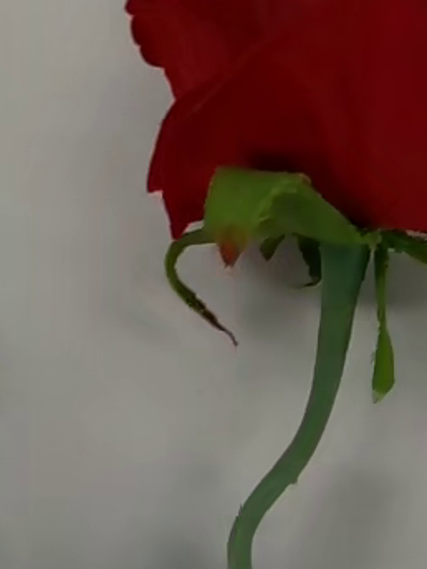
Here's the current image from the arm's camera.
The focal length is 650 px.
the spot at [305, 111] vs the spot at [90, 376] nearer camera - the spot at [305, 111]
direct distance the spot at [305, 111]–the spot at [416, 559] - 11 centimetres
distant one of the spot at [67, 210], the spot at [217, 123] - the spot at [67, 210]
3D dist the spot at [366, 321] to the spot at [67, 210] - 8 centimetres
